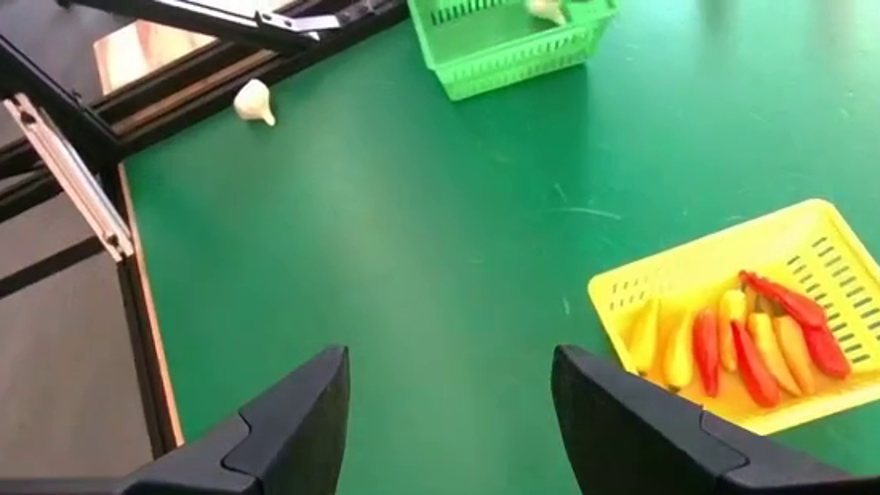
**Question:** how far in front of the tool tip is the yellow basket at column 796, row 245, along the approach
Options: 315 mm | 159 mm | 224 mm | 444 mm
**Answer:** 224 mm

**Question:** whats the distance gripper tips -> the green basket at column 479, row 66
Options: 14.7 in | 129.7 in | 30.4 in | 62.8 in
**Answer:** 14.7 in

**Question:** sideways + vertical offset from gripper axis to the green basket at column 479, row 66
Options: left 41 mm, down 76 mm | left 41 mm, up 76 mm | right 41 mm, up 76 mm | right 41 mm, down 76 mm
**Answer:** right 41 mm, up 76 mm

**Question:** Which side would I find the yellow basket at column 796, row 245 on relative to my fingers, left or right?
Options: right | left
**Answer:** right

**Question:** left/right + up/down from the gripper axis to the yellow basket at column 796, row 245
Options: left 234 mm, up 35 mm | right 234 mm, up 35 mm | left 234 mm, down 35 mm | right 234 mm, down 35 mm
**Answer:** right 234 mm, down 35 mm

